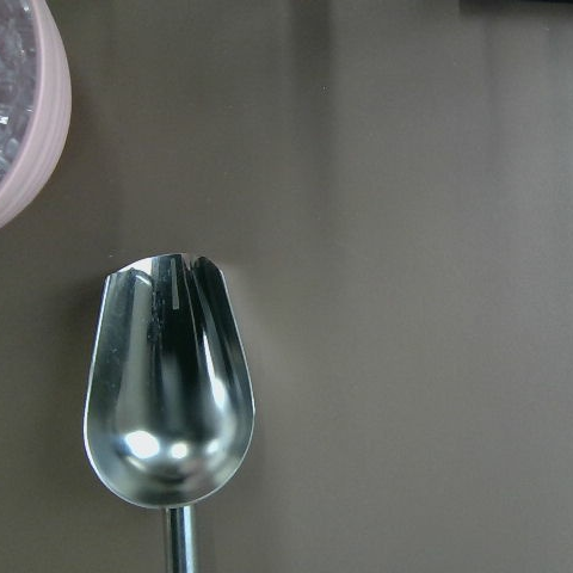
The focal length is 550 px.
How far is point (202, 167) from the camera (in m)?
0.360
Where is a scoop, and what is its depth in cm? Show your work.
Location: (171, 394)
Edges: (157, 508), (190, 256)
Span in pixels = √((190 − 157)² + (508 − 256)²) = 254 px
Physical span ≈ 15.3 cm
Distance from the camera = focal length × physical span / span in pixels = 550 × 15.3 / 254 = 33.1 cm
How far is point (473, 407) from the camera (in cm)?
37.7
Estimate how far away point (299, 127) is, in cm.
36.3
